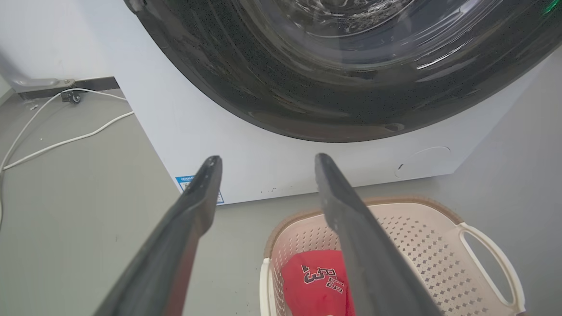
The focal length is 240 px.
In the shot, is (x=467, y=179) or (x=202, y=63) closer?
(x=202, y=63)

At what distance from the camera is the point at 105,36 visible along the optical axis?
9.02 inches

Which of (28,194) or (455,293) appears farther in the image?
(28,194)

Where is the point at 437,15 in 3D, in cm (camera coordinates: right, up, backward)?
(19.4, 17.6, -27.8)

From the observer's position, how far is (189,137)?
0.354 metres

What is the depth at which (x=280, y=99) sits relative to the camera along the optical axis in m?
0.291

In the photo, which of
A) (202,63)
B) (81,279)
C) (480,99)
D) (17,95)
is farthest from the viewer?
(17,95)

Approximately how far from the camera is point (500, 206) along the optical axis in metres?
0.526

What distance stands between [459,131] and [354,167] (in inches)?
8.11

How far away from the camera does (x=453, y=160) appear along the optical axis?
1.686 ft

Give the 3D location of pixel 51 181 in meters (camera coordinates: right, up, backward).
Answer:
(-0.634, -0.066, -0.617)

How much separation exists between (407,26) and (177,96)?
311 mm

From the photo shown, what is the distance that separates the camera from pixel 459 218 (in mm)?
350

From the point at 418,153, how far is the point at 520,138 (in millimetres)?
461

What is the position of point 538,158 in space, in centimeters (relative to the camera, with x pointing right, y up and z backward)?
(69.5, -0.3, -60.8)

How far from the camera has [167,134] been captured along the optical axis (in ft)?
1.128

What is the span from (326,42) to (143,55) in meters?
0.219

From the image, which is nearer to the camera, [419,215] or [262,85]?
[262,85]

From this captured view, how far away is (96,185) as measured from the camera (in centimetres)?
60.4

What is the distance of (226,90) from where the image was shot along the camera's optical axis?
0.865ft

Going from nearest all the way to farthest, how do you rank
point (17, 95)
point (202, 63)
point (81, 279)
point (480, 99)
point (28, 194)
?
point (202, 63) < point (480, 99) < point (81, 279) < point (28, 194) < point (17, 95)

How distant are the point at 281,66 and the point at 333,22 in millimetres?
93

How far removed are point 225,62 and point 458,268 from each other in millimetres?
434
